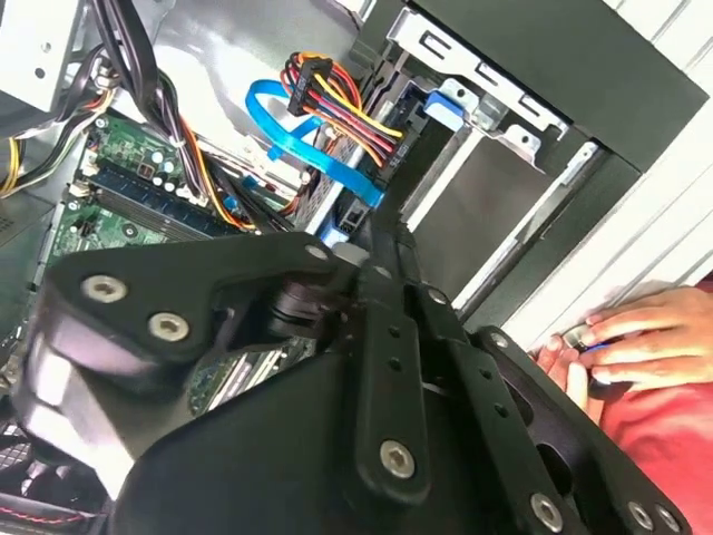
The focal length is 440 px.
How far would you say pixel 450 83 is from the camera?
0.579 ft

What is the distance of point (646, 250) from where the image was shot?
41.4 cm

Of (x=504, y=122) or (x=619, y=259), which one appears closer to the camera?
(x=504, y=122)

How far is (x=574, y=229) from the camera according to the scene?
0.640ft

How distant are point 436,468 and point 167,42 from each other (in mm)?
329

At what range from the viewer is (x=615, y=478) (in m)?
0.088

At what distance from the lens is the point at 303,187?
281 mm

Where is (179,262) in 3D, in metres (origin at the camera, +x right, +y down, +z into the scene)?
(-0.035, 0.000, 0.087)

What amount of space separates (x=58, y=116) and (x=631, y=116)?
0.284m

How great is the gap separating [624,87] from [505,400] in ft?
0.467

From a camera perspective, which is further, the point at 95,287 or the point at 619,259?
the point at 619,259

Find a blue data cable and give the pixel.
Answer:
(292, 143)

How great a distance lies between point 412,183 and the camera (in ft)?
0.668

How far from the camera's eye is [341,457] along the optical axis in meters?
0.067

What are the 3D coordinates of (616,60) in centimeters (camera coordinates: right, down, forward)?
(9.7, -7.6, 16.2)

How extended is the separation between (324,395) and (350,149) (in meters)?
0.161

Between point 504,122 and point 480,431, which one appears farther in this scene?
point 504,122

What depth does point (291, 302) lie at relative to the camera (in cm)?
11.2
